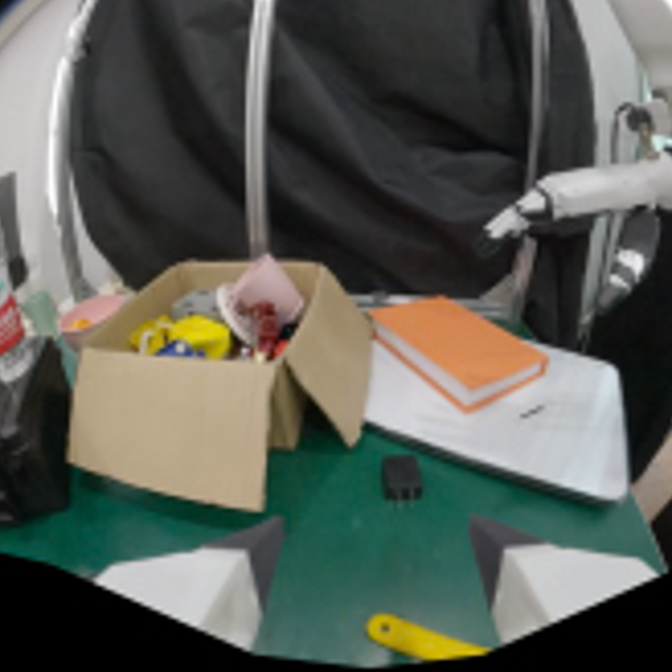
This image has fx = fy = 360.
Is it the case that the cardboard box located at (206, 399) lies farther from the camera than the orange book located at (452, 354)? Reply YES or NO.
NO.

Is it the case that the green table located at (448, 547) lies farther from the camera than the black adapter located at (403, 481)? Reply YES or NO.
NO.

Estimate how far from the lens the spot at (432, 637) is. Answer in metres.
The spot at (432, 637) sits about 0.182m away.

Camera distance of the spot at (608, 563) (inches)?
Somewhere near 2.5in.

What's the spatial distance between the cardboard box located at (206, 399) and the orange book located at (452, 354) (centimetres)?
Around 30.0cm.

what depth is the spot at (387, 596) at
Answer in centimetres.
Roughly 22.7cm from the viewpoint.

